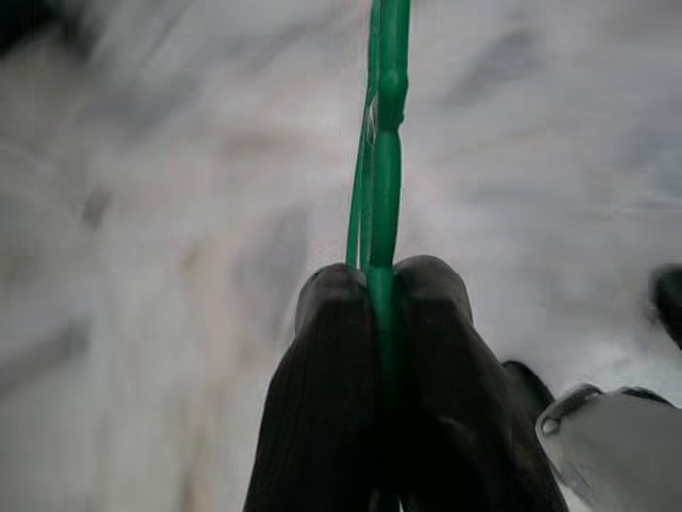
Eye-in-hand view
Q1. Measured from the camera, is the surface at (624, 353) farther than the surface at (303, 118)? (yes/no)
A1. No

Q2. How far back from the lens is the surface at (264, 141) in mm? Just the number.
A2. 802

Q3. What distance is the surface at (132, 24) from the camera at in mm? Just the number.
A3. 893

